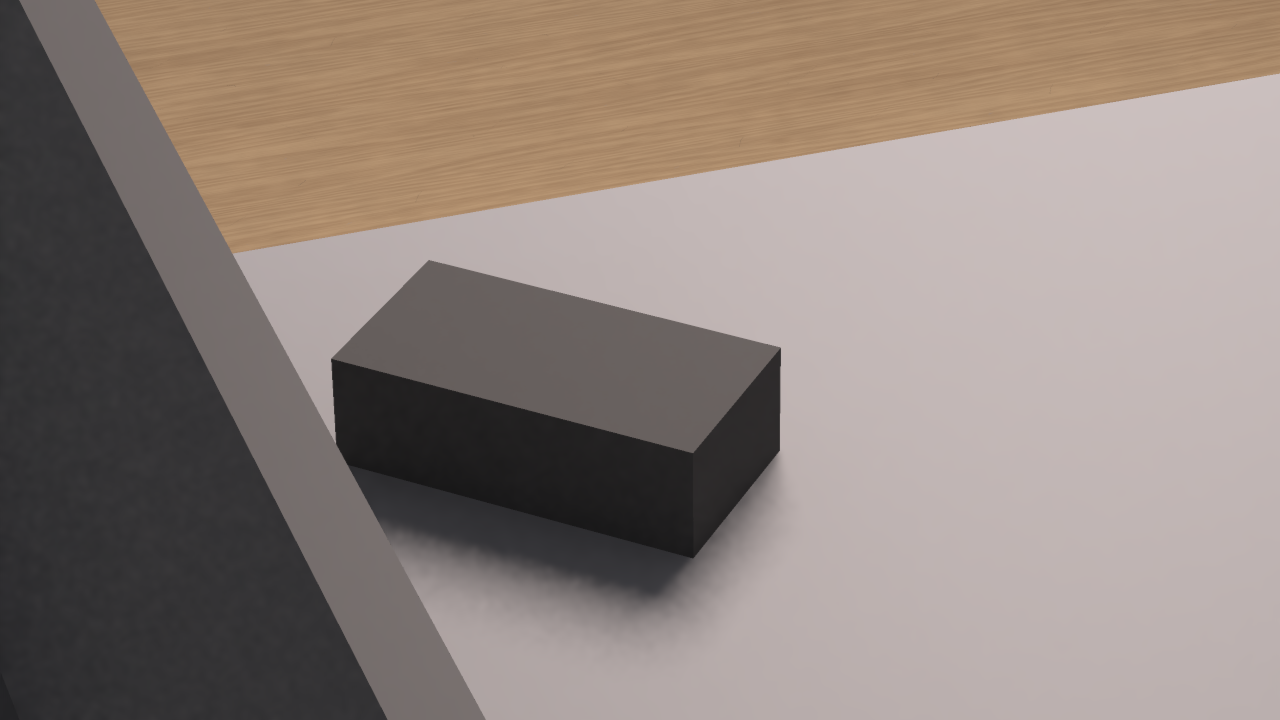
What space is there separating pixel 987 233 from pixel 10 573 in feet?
0.783

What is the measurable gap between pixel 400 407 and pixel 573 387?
3.2 centimetres

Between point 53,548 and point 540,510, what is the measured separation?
5.69 inches

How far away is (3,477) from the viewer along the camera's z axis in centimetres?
66.7

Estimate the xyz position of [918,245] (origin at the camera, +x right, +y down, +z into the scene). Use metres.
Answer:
(0.055, -0.022, 0.835)

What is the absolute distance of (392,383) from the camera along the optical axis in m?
0.758

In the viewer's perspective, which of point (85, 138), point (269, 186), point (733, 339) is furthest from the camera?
point (269, 186)

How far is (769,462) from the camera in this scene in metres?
0.772

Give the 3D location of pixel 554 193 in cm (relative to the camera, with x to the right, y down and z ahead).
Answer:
(-5.4, -10.5, 268.9)

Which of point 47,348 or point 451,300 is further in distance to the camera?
point 451,300

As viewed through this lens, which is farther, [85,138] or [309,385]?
[309,385]

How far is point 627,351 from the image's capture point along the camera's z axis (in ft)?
2.501

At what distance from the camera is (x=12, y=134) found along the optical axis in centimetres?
59.1

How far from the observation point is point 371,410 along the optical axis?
2.504 feet

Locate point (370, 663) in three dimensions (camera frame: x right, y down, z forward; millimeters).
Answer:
(-28, 31, 440)

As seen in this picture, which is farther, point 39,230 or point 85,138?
point 39,230

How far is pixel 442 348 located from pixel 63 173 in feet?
0.697

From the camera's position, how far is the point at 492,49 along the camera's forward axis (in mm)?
2848

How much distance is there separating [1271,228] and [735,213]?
0.106 metres

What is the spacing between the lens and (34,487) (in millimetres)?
637

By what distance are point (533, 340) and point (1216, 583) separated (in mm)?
129

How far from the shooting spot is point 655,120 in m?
2.765

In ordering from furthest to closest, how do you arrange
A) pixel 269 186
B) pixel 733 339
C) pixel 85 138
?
pixel 269 186, pixel 733 339, pixel 85 138
